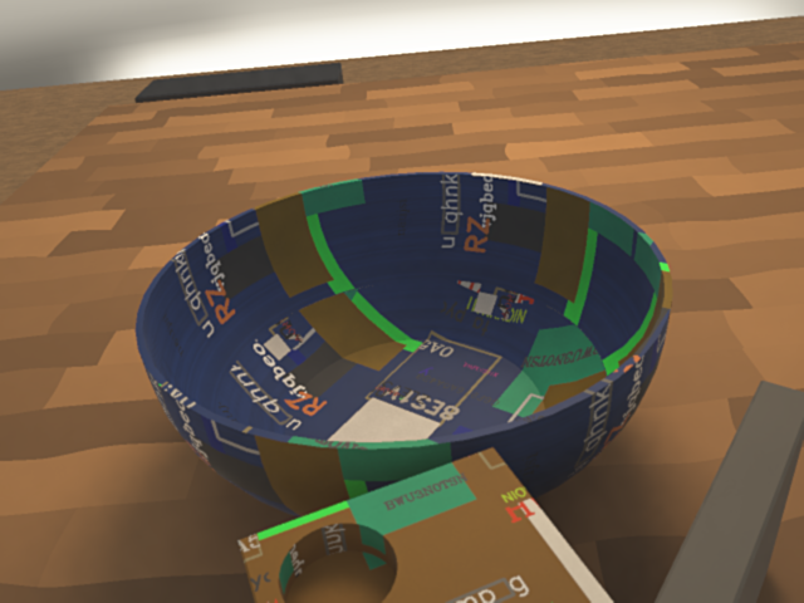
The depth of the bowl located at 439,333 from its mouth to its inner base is 7 centimetres.
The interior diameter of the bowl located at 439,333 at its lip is 19 centimetres.
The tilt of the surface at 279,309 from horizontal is 55°.
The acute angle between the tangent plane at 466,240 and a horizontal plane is 66°.
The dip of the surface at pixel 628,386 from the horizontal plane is 88°.
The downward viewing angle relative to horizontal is 31°.
